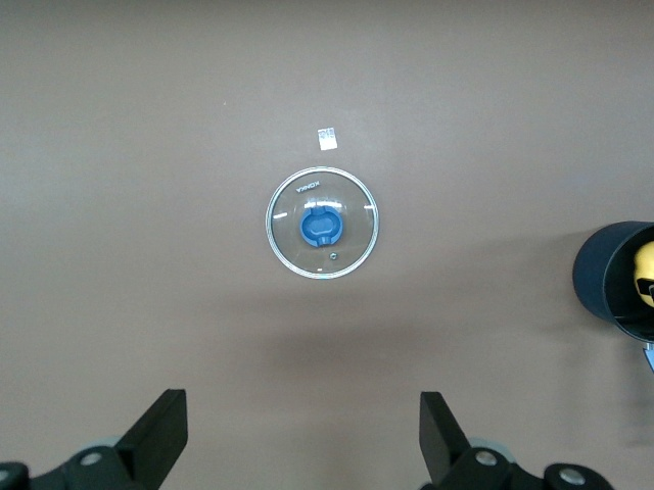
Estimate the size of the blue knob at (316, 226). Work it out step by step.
Real size ≈ 6.2 cm
Edge pixels: (299, 226), (342, 226)
Size in pixels = 342 - 299 = 43 px
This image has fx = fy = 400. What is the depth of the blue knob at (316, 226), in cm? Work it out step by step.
Depth = focal length × real size / size in pixels = 400 × 6.2 / 43 = 57.7 cm
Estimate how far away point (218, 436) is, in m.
0.661
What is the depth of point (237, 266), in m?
0.627
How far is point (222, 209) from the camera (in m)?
0.617
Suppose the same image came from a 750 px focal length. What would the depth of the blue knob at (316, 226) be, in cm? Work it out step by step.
Depth = focal length × real size / size in pixels = 750 × 6.2 / 43 = 108.1 cm
